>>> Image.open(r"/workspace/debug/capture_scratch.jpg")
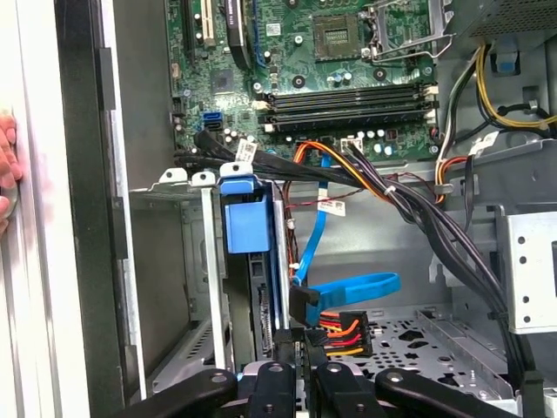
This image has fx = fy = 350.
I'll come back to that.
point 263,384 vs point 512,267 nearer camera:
point 263,384
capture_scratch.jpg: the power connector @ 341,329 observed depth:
182 millimetres
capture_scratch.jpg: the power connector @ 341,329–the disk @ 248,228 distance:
73 millimetres
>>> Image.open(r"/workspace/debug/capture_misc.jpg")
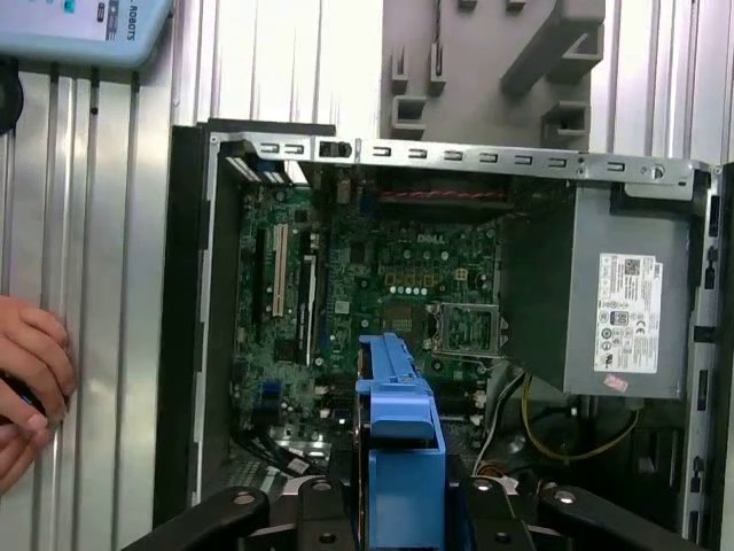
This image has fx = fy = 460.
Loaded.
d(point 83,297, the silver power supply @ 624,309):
478 millimetres
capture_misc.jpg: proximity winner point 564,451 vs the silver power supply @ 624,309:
the silver power supply @ 624,309
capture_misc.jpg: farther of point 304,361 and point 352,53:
point 352,53
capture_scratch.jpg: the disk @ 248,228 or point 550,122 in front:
the disk @ 248,228
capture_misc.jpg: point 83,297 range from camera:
451 millimetres
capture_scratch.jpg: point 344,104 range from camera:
310 millimetres
